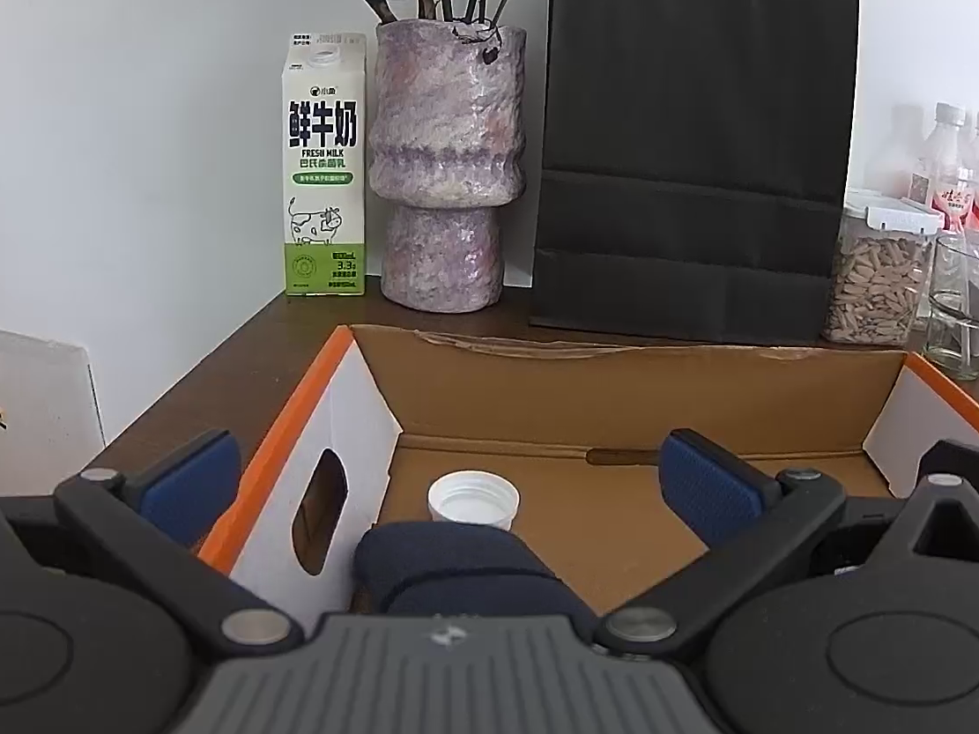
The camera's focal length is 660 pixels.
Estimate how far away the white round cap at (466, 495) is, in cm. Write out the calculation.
True span ≈ 4.3 cm
Endpoints: (428, 490), (519, 504)
Apparent span = √((519 - 428)² + (504 - 490)²) = 92 px
Depth = focal length · true span / apparent span = 660 · 4.3 / 92 = 30.8 cm
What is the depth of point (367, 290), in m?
0.610
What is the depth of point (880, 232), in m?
0.475
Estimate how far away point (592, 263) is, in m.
0.526
